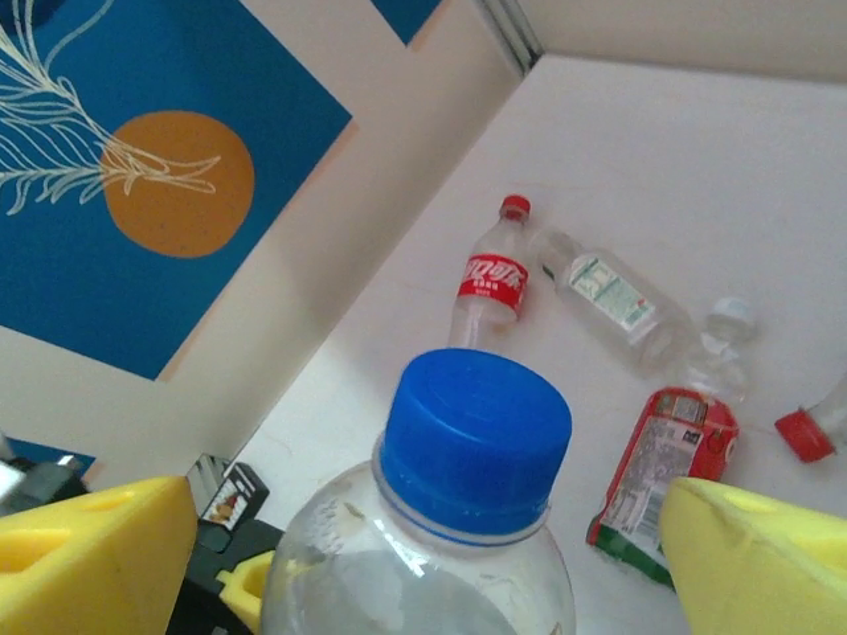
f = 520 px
(1) Would a rightward swipe starting at the white-labelled bottle at pixel (609, 298), as seen by the camera, head toward the blue cap at pixel (474, 423)?
Solution: no
(2) Which would a lidar pulse from the camera bounce back from later: the blue cap at pixel (474, 423) or the squashed red bottle at pixel (662, 463)?
Solution: the squashed red bottle
(3) If the wrist camera rolled 180 degrees about its lens axis, on which side of the squashed red bottle at pixel (662, 463) would the red-labelled bottle at pixel (492, 271) appear, left or right?
Solution: right
(4) With pixel x growing to the right, is the x of the squashed red bottle at pixel (662, 463) minus the x of the blue cap at pixel (474, 423) positive or negative?
Solution: positive
(5) If fog creeps into the image from the top edge, which of the white-labelled bottle at pixel (609, 298) or the squashed red bottle at pixel (662, 463) is swallowed first?
Solution: the white-labelled bottle
